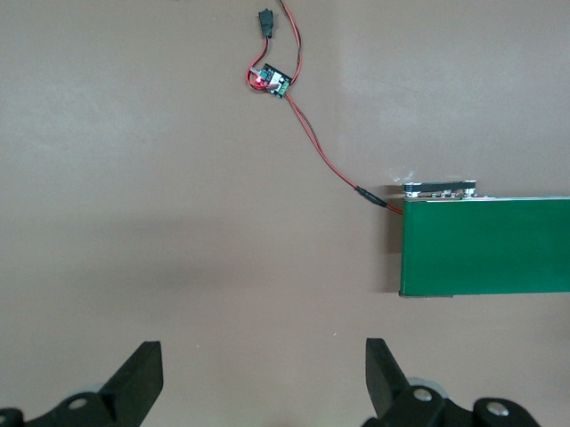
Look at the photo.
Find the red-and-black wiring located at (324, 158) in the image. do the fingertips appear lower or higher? lower
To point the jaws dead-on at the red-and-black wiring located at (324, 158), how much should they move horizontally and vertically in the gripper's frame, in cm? 7.0 centimetres right; 12.3 centimetres up
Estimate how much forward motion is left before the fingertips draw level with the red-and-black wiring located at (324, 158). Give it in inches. 16.4 inches
